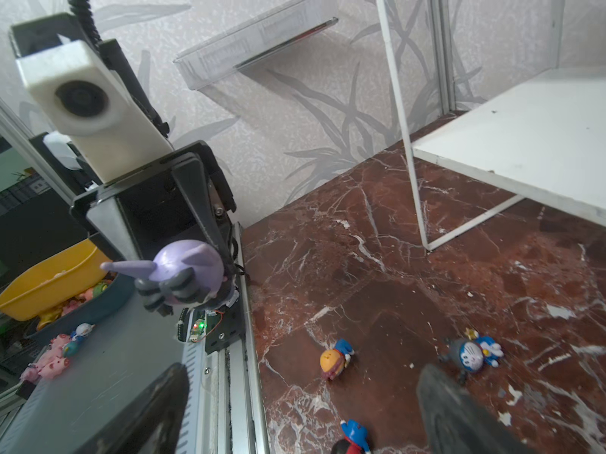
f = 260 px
distance camera the lavender pointed-ear toy at (x=185, y=275)
1: 22.0 cm 2: 11.6 cm

2

Has the black-red toy at (x=351, y=436) got more than 50 cm of space between it and the camera?
1: No 2: Yes

1

Estimate the camera's range to pixel (x=577, y=296).
1: 27.3 cm 2: 19.2 cm 3: 13.5 cm 4: 9.5 cm

1

